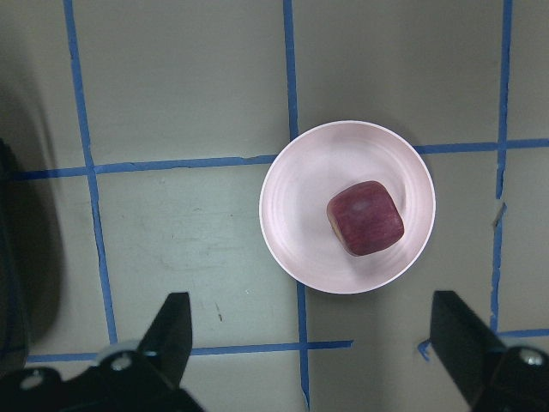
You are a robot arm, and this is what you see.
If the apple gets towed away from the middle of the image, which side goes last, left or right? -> Left
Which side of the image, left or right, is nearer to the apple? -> Right
